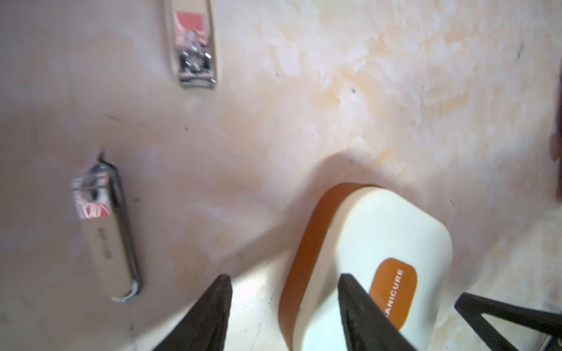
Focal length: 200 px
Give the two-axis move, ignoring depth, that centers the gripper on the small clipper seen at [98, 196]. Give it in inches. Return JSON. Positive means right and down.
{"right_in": -2.8, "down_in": -1.9}
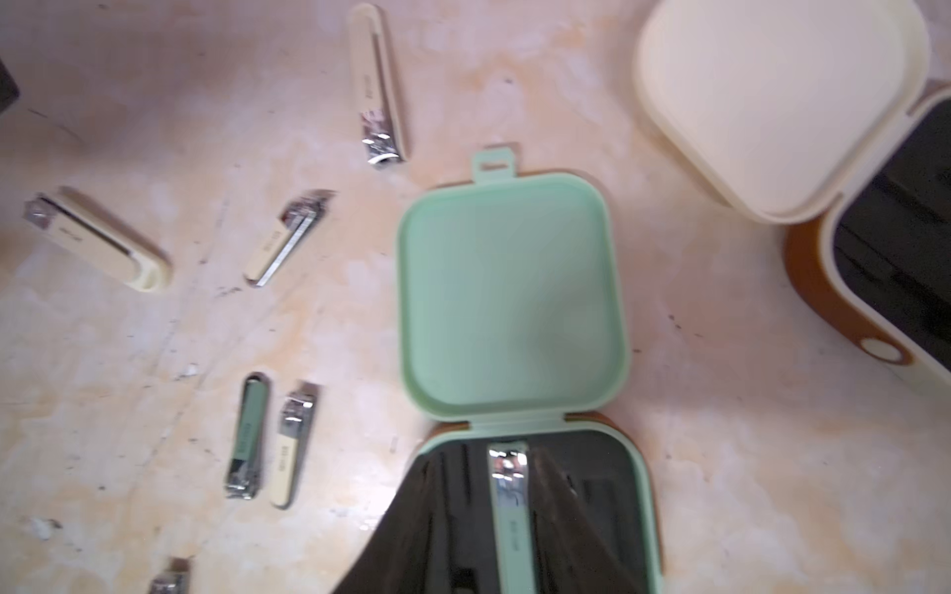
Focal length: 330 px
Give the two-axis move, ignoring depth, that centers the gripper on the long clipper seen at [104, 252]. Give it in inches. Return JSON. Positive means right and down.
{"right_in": -8.7, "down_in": -0.8}
